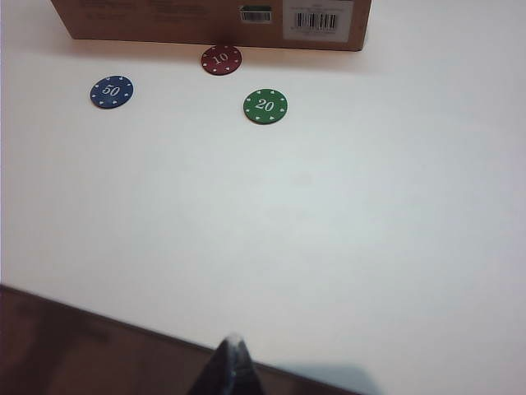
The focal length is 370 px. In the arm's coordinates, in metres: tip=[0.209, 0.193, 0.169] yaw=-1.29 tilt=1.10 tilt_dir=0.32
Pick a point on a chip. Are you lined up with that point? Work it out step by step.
Chip: at (112, 90)
Going straight down, the gripper lands at: (271, 391)
Offset right in the picture: about -0.150 m
Offset up in the picture: about 0.241 m
Picture right, in the arm's axes = (cos(yaw), sin(yaw)) = (cos(-1.29), sin(-1.29)) = (0.277, -0.961)
Picture up, in the arm's axes = (-sin(yaw), cos(yaw)) = (0.961, 0.277)
Move = offset right * picture right + offset up * picture up = -0.150 * (0.277, -0.961) + 0.241 * (0.961, 0.277) = (0.190, 0.211) m
Goal = tip + move = (0.209, 0.193) + (0.190, 0.211) = (0.399, 0.404) m
Length of the move = sqrt(0.190^2 + 0.211^2) = 0.284 m
Lined up (within 0.02 m)? 0.284 >= 0.02, so no
